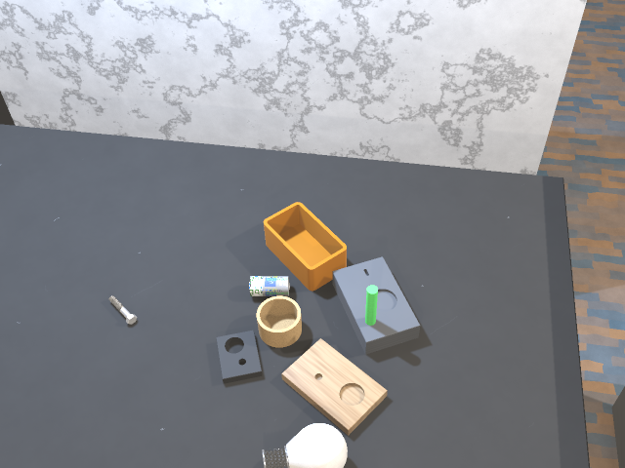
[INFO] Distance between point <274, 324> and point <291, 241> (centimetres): 14.0
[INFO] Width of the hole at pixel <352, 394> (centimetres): 2.9
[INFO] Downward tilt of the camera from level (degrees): 48
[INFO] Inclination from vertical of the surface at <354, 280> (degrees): 90
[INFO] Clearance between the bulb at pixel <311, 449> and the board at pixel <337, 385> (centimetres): 1.9
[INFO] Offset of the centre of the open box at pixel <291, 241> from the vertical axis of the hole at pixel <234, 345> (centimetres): 17.3
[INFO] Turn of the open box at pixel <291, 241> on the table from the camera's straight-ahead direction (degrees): 36
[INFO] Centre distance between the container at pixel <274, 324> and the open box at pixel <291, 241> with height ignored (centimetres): 12.4
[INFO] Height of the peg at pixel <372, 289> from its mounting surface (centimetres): 6.4
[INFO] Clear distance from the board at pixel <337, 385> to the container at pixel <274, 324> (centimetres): 2.5
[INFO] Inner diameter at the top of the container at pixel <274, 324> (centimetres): 4.6
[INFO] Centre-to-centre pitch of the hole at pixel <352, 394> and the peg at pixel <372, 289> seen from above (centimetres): 9.5
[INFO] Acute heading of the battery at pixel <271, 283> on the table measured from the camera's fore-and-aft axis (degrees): 88
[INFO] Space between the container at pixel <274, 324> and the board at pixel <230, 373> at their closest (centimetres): 0.6
